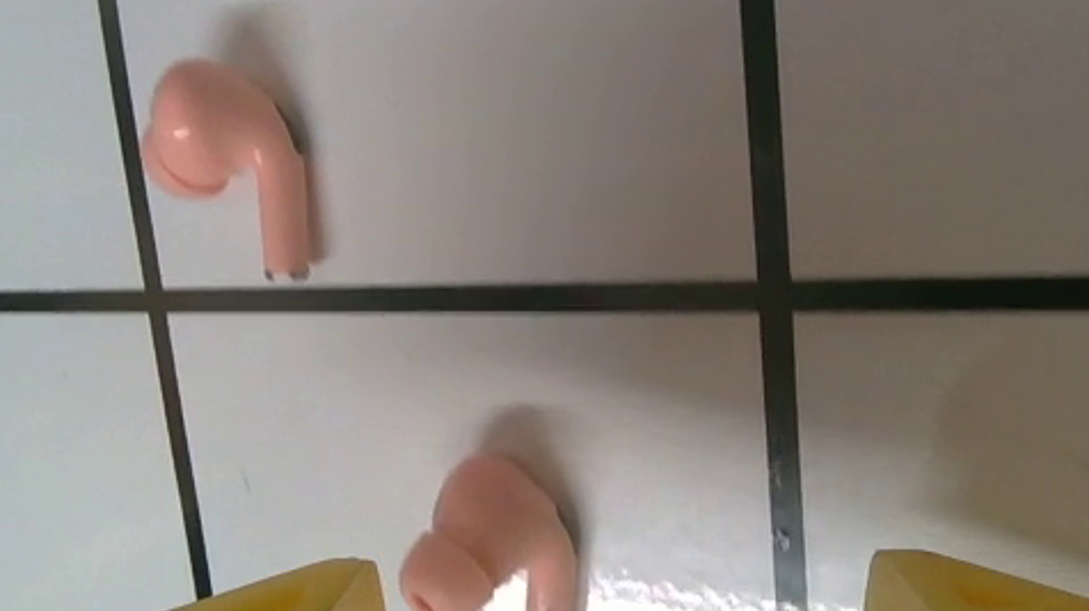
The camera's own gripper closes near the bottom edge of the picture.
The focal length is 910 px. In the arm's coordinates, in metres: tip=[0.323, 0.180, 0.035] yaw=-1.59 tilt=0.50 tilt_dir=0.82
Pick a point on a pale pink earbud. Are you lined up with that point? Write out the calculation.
Pale pink earbud: pixel (495, 557)
Going straight down, the gripper lands at: (694, 511)
Offset right in the picture ≈ -0.025 m
Offset up in the picture ≈ -0.006 m
Picture right, in the arm's axes = (cos(yaw), sin(yaw)) = (cos(-1.59), sin(-1.59)) = (-0.019, -1.000)
Picture up, in the arm's axes = (-sin(yaw), cos(yaw)) = (1.000, -0.019)
Move = offset right × picture right + offset up × picture up = -0.025 × (-0.019, -1.000) + (-0.006) × (1.000, -0.019) = (-0.006, 0.025) m
Target = tip + move = (0.323, 0.180) + (-0.006, 0.025) = (0.317, 0.205) m
Length of the move = √((-0.006)² + 0.025²) = 0.026 m
Lined up (within 0.02 m)? 0.026 ≥ 0.02, so no
